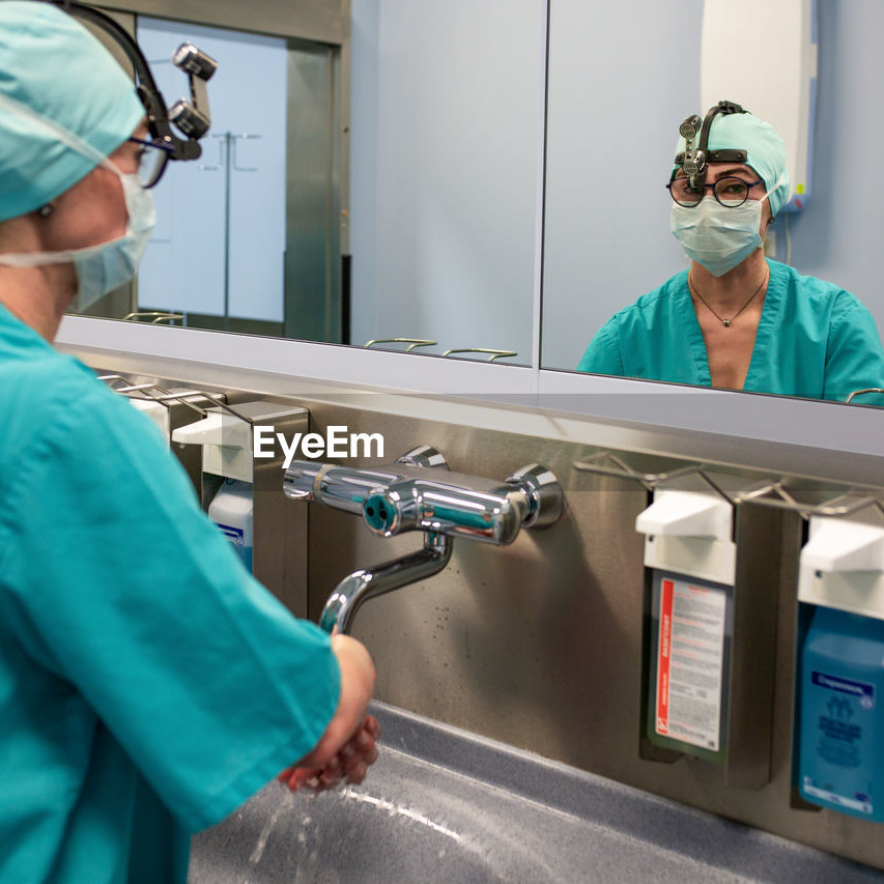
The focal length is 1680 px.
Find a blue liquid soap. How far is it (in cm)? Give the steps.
Position in the image: (848, 714)
Edge pixels: (848, 614), (851, 816)
Size in the image = √((851 - 848)² + (816 - 614)²) = 202 px
True size ≈ 17.1 cm
Depth = focal length × true size / size in the image = 1680 × 17.1 / 202 = 142.2 cm
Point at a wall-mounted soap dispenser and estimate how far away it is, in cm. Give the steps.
Position in the image: (870, 662)
Edge pixels: (866, 819), (870, 497)
Size in the image = √((870 - 866)² + (819 - 497)²) = 322 px
True size ≈ 26.9 cm
Depth = focal length × true size / size in the image = 1680 × 26.9 / 322 = 140.3 cm
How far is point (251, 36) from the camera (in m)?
1.954
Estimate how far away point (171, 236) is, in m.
2.082
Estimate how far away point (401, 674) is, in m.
1.837
